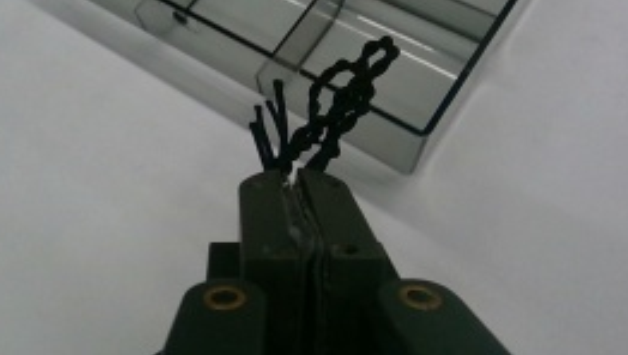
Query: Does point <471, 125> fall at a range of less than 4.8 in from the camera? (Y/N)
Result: N
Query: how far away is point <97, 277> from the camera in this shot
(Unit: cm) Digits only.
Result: 18.4
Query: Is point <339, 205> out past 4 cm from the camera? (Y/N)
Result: Y
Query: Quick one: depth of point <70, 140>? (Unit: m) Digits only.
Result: 0.205
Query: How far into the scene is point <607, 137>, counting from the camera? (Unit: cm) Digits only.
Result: 19.5
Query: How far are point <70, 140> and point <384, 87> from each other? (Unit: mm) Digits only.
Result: 128
